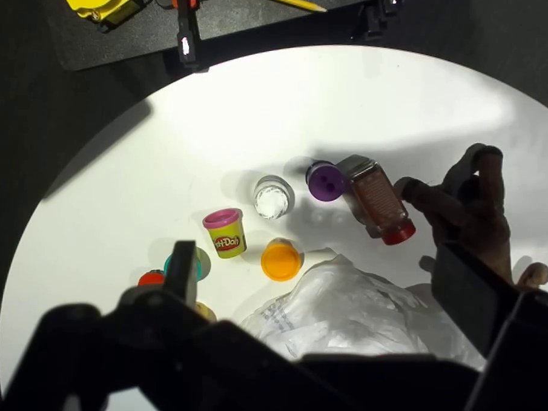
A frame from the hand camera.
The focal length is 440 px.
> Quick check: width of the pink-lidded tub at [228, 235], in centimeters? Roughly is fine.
approx. 5 centimeters
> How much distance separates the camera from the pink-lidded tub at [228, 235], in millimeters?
approx. 586 millimeters
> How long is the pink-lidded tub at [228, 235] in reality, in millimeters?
approx. 67 millimeters
